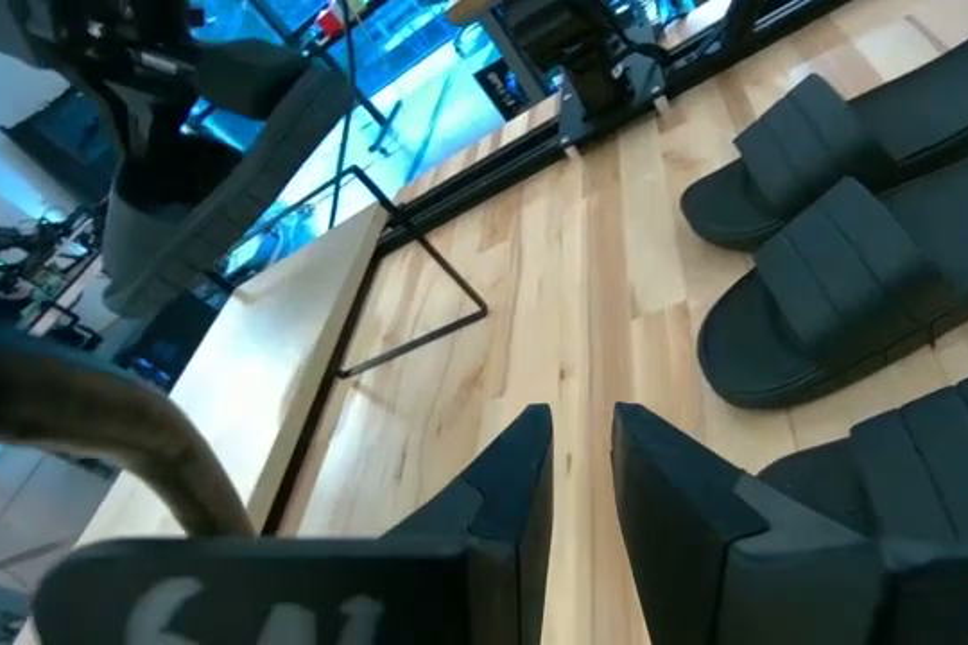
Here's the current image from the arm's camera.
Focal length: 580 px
**Question:** Would tapping the black slide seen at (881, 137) from the right move it closer to the middle of the image?
**Answer:** Yes.

**Question:** Scanning the camera image from right to left, does the black slide show up later than the gripper?
**Answer:** No.

